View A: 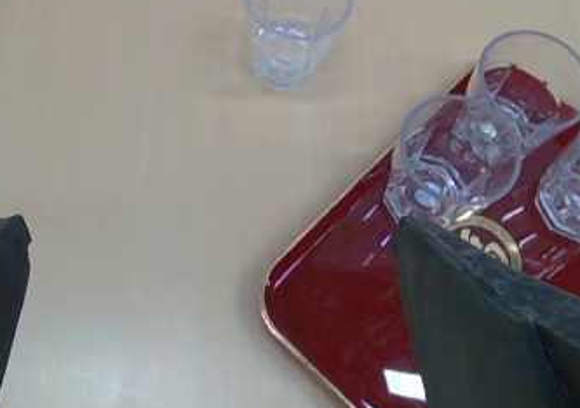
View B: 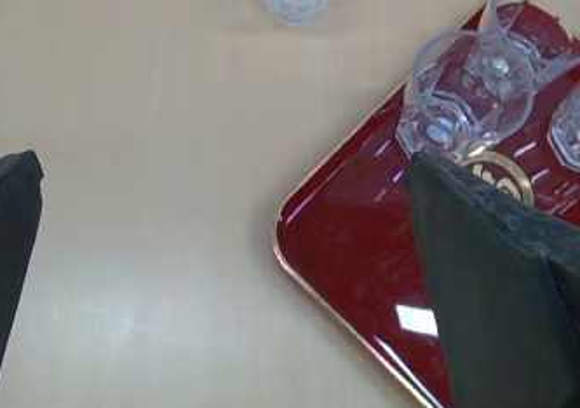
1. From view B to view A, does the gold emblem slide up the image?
No
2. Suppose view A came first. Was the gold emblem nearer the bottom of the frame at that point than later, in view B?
Yes
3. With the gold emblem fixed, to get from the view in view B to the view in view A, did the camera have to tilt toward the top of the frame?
Yes
